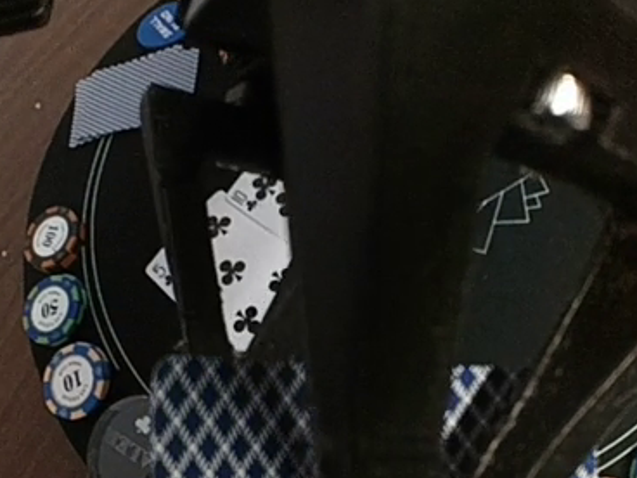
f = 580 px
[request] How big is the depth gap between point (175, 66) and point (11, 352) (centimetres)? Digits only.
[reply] 6.6
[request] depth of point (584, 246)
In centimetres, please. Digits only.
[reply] 26.7
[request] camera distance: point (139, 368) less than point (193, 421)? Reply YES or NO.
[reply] NO
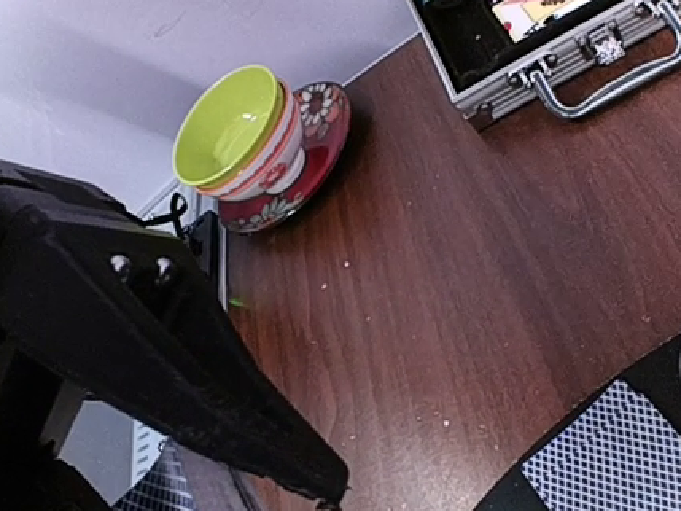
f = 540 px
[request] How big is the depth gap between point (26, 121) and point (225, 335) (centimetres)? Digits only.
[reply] 40.8
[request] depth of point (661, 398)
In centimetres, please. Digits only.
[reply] 20.0
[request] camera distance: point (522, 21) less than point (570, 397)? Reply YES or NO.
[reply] NO
